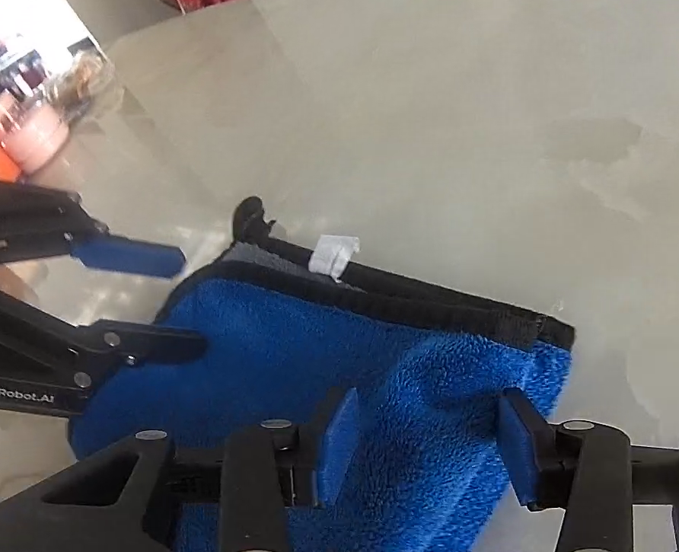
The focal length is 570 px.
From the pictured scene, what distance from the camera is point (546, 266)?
0.213 meters

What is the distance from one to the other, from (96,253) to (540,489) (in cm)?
23.9

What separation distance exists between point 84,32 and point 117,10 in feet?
0.671

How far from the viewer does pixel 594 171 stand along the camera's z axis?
0.750 ft

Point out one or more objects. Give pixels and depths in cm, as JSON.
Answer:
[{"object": "towel", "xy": [362, 358], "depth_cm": 17.7}]

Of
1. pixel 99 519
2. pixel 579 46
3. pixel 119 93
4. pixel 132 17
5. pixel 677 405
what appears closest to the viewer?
pixel 99 519

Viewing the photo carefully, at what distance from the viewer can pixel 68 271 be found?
0.424m

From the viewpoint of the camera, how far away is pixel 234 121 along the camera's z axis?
16.86 inches

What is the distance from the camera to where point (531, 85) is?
0.284 metres

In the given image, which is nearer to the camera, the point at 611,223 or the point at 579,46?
the point at 611,223

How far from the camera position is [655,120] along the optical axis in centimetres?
22.8

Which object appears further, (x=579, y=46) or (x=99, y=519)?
(x=579, y=46)

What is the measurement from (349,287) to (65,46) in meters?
3.209

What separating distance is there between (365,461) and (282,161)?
0.792ft

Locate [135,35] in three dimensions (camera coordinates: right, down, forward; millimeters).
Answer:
(-353, -395, 852)

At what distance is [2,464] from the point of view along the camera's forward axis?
0.320 m

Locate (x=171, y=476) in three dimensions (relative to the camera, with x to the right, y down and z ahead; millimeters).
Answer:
(-29, 33, 88)

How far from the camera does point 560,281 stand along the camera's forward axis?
0.206 metres
